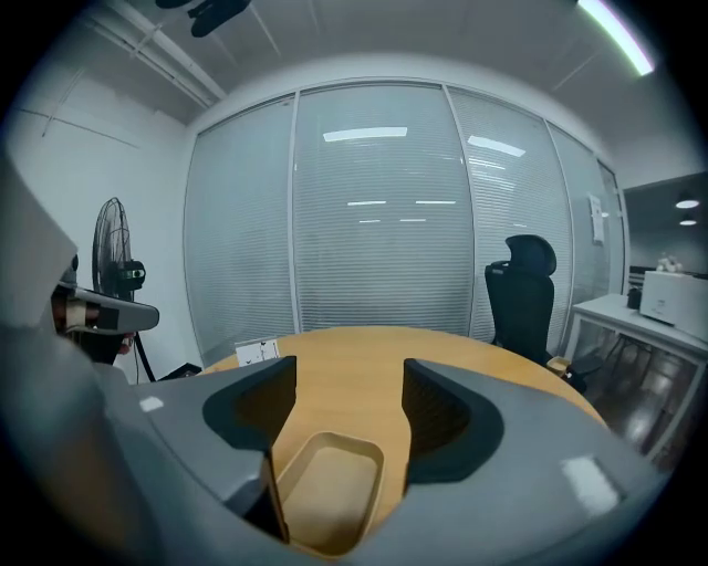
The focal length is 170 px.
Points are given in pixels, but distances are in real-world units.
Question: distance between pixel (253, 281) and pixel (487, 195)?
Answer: 153.9 cm

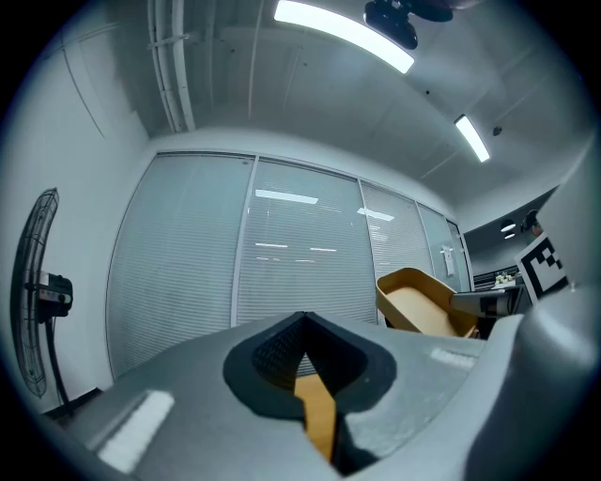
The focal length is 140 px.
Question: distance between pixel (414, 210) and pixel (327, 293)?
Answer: 172.0 cm

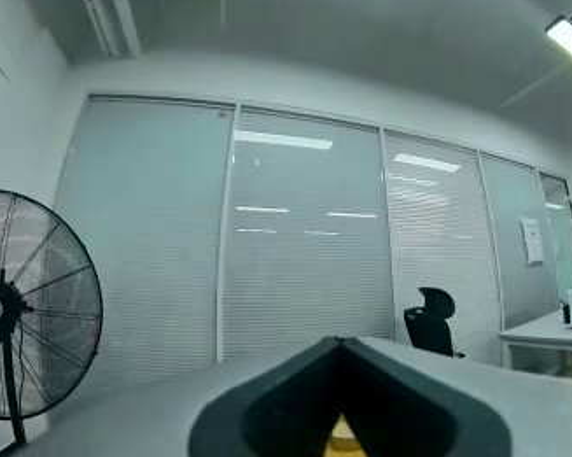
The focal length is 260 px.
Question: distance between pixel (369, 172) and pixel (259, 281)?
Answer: 103.3 cm

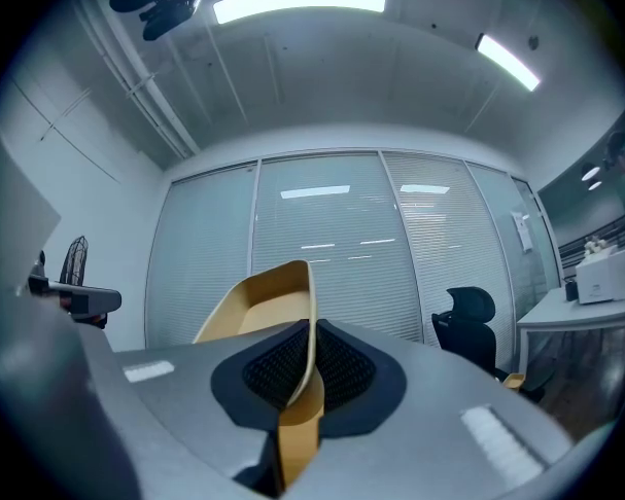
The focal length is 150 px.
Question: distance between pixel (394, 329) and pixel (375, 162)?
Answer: 126.7 cm

